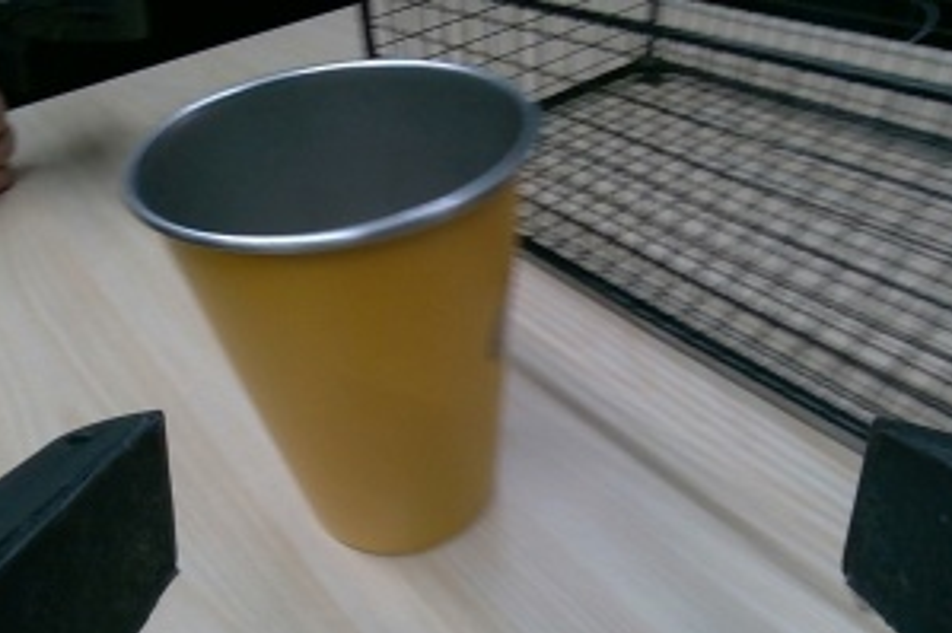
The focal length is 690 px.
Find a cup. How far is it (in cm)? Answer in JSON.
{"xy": [355, 300], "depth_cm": 12.6}
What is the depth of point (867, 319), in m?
0.248
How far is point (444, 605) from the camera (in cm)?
18.7
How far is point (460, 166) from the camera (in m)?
0.174
